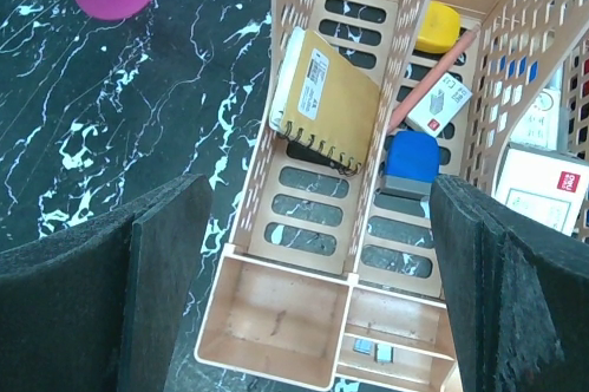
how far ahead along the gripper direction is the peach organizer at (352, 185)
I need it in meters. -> Looks like 0.129m.
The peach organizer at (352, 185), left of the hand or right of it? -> Right.
